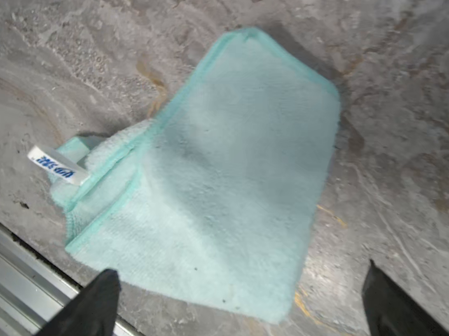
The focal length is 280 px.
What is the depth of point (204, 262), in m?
0.158
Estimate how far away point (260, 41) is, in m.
0.168
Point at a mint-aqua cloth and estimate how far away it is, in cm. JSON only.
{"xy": [190, 211], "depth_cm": 15.7}
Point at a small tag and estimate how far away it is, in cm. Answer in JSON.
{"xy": [50, 161], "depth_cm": 17.0}
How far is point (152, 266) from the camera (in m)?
0.169
